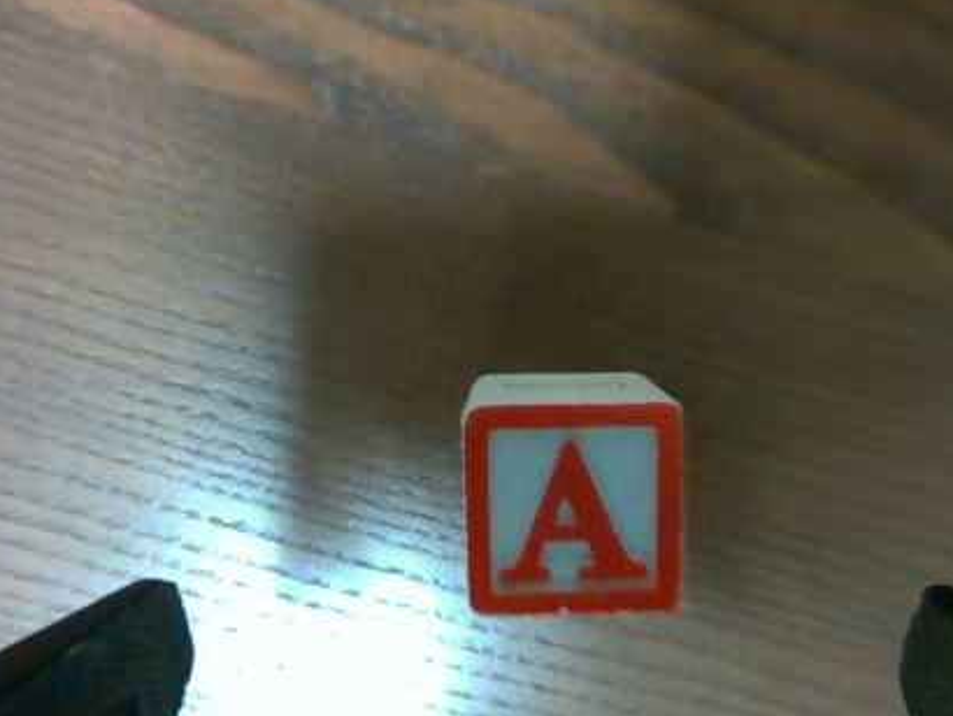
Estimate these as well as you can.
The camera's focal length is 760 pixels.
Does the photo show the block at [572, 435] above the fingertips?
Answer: yes
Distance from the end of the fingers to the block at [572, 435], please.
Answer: 1.0 in
